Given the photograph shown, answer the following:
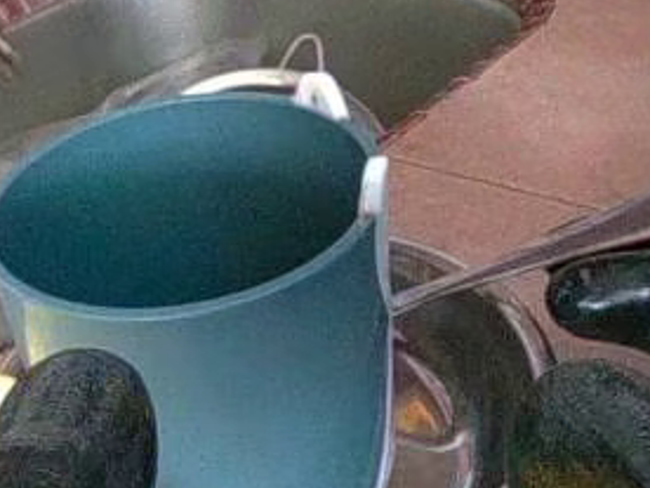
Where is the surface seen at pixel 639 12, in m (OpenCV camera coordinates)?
(0.152, -0.111, 0.484)

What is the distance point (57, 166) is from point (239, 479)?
0.084 meters

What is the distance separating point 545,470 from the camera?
0.097m

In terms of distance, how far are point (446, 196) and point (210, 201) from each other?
14.5 centimetres

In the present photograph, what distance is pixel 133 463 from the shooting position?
0.302 feet

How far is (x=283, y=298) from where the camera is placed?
16.5 centimetres

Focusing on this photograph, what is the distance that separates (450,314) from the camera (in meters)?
0.265

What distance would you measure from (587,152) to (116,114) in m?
0.213

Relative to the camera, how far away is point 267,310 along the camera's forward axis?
0.541ft

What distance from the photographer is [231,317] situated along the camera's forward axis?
163 millimetres

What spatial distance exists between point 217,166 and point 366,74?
433 mm

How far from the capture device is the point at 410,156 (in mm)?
386

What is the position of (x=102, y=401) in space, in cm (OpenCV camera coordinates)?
(-2.2, 1.5, 9.0)

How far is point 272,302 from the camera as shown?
0.164m

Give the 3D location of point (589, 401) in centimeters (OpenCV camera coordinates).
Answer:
(2.6, 1.5, 9.3)

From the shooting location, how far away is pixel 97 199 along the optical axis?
0.734ft

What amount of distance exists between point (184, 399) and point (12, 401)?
8.3 cm

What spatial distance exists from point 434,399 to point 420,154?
0.490ft
